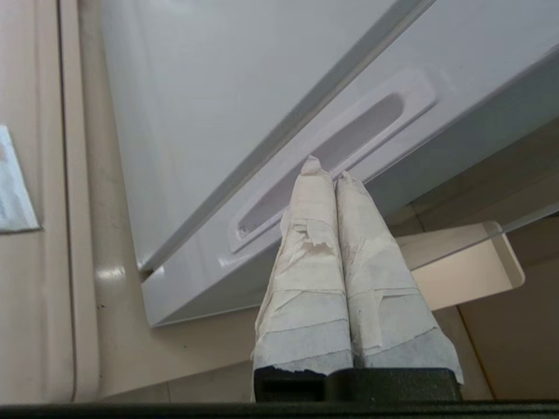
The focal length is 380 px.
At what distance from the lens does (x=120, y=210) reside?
1.214 feet

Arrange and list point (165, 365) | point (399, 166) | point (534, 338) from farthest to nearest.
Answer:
point (534, 338) > point (165, 365) > point (399, 166)

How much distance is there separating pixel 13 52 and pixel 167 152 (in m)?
0.237

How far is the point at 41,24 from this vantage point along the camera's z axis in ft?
1.364

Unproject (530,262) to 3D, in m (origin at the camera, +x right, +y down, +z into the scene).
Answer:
(1.464, 0.310, 2.101)

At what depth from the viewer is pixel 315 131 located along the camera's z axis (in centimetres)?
15.3

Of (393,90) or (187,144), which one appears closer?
(393,90)

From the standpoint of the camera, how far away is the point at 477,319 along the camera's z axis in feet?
7.568

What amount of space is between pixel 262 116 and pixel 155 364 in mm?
253

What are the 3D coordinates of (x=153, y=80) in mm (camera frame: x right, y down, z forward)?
(-101, -104, 309)

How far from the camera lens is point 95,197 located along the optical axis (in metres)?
0.361

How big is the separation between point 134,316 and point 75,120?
193 millimetres

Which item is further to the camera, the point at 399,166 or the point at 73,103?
the point at 73,103

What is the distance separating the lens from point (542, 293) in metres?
2.037

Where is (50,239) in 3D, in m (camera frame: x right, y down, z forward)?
(-0.183, 0.024, 0.312)

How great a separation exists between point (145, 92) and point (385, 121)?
0.821 feet

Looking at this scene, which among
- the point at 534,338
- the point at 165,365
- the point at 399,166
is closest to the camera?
the point at 399,166

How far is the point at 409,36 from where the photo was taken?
13.9 cm

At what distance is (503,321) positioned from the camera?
219.3cm

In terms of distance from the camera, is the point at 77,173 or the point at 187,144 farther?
the point at 77,173

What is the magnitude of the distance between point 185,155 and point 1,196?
0.173 m

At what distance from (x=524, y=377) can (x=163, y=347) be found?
251.5 centimetres

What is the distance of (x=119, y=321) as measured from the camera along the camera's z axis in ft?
1.073
